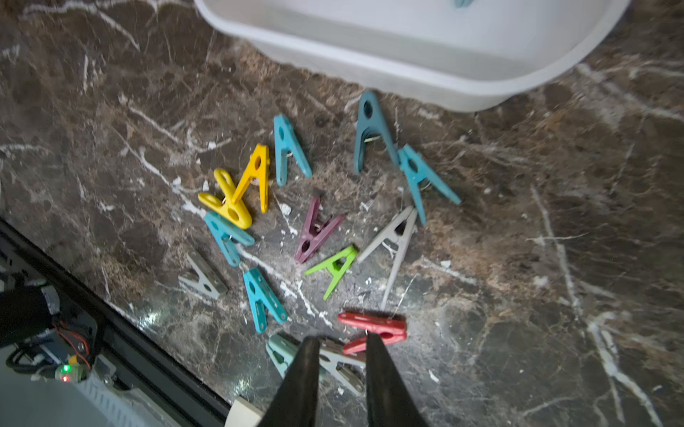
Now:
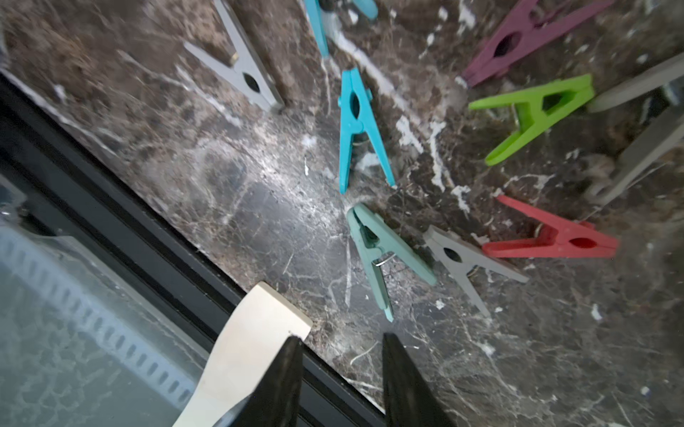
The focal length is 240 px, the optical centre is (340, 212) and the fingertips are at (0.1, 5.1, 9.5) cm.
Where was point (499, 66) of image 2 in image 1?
[308, 254]
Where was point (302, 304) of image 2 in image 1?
[264, 407]
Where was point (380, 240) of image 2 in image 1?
[284, 357]
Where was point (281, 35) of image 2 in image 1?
[220, 257]
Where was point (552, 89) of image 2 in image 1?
[336, 257]
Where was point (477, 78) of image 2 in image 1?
[301, 260]
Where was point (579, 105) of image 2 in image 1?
[350, 262]
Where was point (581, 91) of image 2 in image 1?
[348, 255]
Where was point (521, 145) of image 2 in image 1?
[334, 286]
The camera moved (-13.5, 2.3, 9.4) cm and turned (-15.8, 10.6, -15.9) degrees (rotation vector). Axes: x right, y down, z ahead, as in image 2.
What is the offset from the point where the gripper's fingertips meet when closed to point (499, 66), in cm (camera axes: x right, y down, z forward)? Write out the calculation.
Match in image 1: (308, 254)
Lens distortion: small
Corrected for the turn = (308, 254) rotated by (15.8, -10.6, 15.9) degrees = (260, 171)
Parallax in x = 260 - 499 = -239 px
Pixels from centre = 260 - 340 = -80 px
Depth = (focal length · move right - pixels from centre · move ahead) / parallax = (240 · (-13.5) - (-80) · 9.4) / (-239) = (-3240 - (-752)) / (-239) = -2488 / (-239) = 10.4 cm
Right of the camera ≈ 6.9 cm
Down from the camera ≈ -5.9 cm
Offset = (right, down, depth) - fingertips = (6.9, -5.9, 10.4) - (0.1, 5.1, 9.5) = (6.8, -11.0, 0.9) cm
Between the fingers? no
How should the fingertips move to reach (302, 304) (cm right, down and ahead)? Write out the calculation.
Match in image 1: (264, 407)
Lens distortion: small
Corrected for the turn = (264, 407) rotated by (15.8, -10.6, 15.9) degrees = (188, 297)
Parallax in x = 188 - 302 = -114 px
Pixels from centre = 188 - 340 = -152 px
Depth = (focal length · move right - pixels from centre · move ahead) / parallax = (240 · (-13.5) - (-152) · 9.4) / (-114) = (-3240 - (-1428.8)) / (-114) = -1811.2 / (-114) = 15.9 cm
Right of the camera ≈ -2.5 cm
Down from the camera ≈ 5.7 cm
Offset = (right, down, depth) - fingertips = (-2.5, 5.7, 15.9) - (0.1, 5.1, 9.5) = (-2.6, 0.6, 6.4) cm
Between the fingers? no
